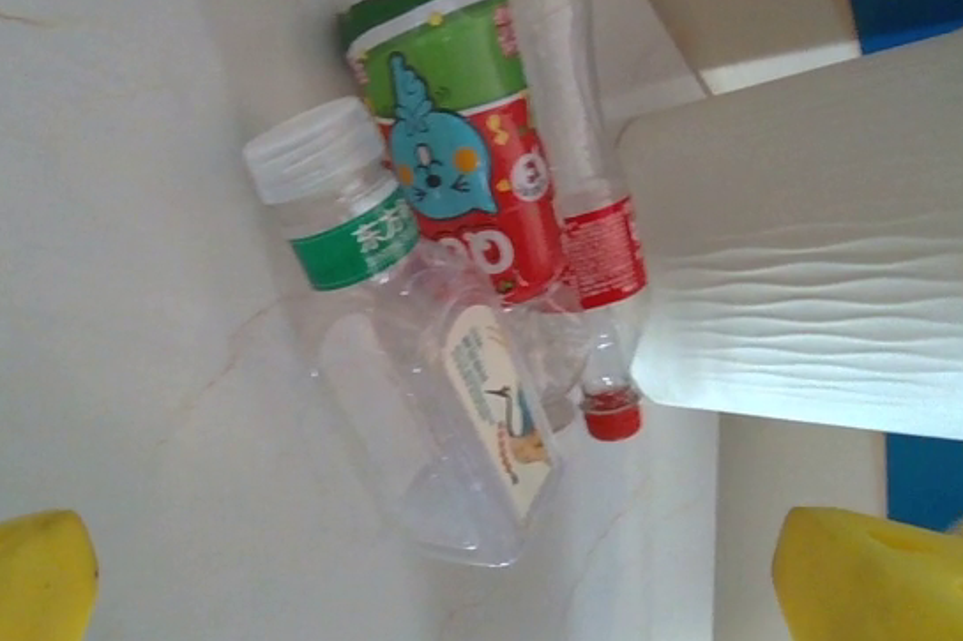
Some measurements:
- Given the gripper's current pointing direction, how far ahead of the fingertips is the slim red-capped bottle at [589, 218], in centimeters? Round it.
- 23 centimeters.
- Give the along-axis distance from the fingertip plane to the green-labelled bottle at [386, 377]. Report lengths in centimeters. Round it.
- Roughly 11 centimeters ahead of the tips.
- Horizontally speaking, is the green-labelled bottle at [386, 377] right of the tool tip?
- no
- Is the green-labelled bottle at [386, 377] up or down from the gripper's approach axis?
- Shift down.
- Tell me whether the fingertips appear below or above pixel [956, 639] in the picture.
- The fingertips appear above pixel [956, 639] in the picture.
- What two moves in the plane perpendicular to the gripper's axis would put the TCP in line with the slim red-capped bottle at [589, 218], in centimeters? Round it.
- Shift 7 centimeters right and 4 centimeters down.
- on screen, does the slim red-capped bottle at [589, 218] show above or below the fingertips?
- The slim red-capped bottle at [589, 218] appears above the fingertips in the image.
